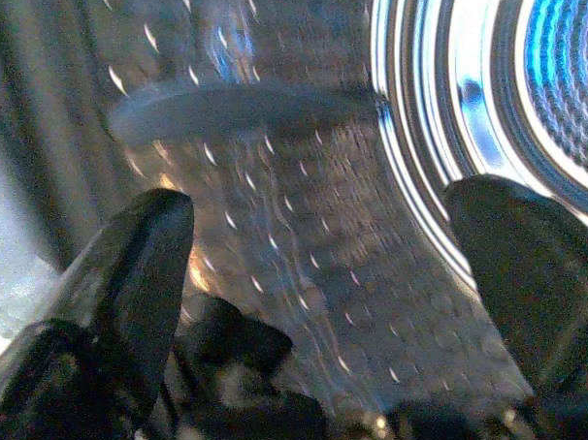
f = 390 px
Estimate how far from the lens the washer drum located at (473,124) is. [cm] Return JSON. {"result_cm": 44.7}
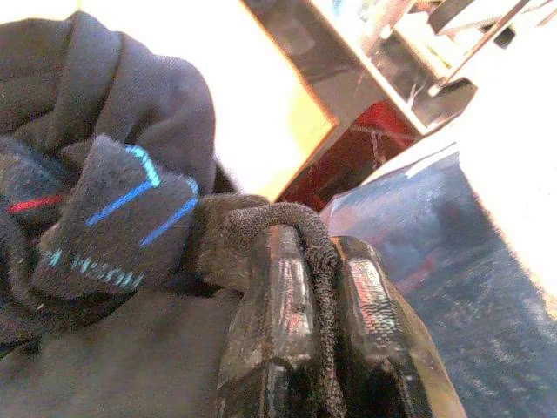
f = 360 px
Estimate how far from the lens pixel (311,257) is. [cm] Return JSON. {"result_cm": 8.2}
